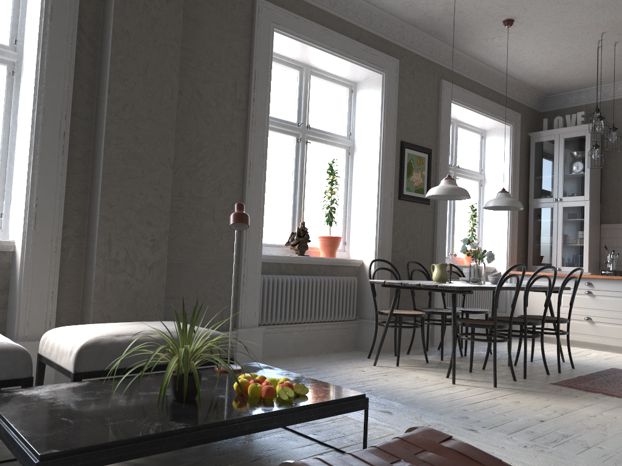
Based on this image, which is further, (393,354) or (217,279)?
(393,354)

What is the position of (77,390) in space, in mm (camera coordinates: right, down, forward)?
(-1038, 637, 2174)

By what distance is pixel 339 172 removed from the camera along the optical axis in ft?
34.3

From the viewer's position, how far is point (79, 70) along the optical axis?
345 centimetres

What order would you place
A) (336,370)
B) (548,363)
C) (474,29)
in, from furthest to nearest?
(474,29), (548,363), (336,370)

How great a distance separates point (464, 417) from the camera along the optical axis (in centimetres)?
310

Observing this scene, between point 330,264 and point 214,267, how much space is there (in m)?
1.38

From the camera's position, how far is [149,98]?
11.7ft

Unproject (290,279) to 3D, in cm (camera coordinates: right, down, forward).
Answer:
(-39, 41, 477)

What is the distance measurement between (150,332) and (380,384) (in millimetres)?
1793

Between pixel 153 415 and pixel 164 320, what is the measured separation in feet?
6.65

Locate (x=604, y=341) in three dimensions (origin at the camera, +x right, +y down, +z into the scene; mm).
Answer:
(3032, 1218, 6044)

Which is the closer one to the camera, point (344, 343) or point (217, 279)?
point (217, 279)

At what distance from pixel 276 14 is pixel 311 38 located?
397 mm

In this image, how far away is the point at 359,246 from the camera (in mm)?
5472

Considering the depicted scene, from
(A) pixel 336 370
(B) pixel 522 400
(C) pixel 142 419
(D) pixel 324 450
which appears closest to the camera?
(C) pixel 142 419

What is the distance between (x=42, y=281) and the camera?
327 centimetres

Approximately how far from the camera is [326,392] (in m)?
2.34

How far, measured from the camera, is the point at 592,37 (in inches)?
218

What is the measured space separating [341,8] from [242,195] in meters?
2.09

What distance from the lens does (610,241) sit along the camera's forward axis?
684 cm

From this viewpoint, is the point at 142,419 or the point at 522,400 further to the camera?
the point at 522,400

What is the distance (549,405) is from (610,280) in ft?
10.2
